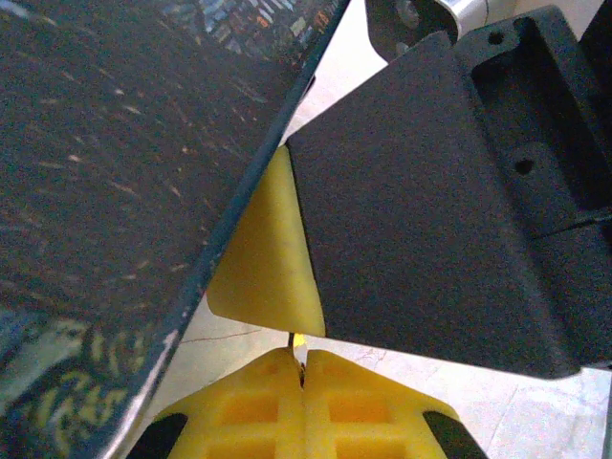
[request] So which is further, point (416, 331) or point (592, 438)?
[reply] point (592, 438)
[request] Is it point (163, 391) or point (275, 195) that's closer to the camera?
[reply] point (275, 195)
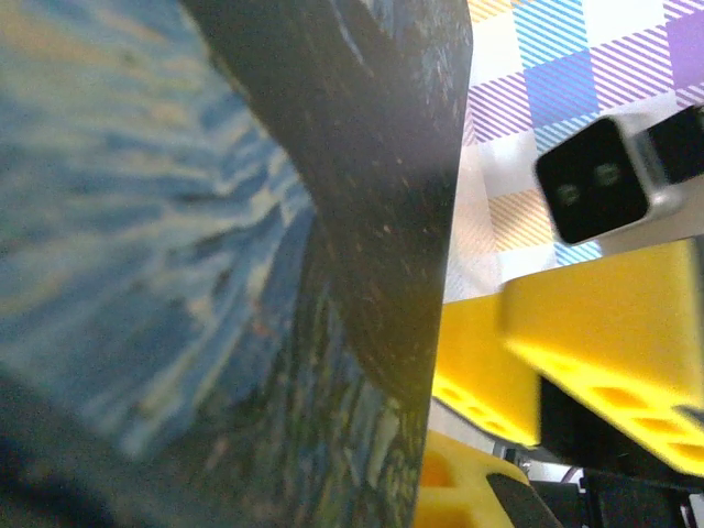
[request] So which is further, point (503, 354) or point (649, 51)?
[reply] point (649, 51)
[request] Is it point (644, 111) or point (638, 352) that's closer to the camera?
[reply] point (638, 352)
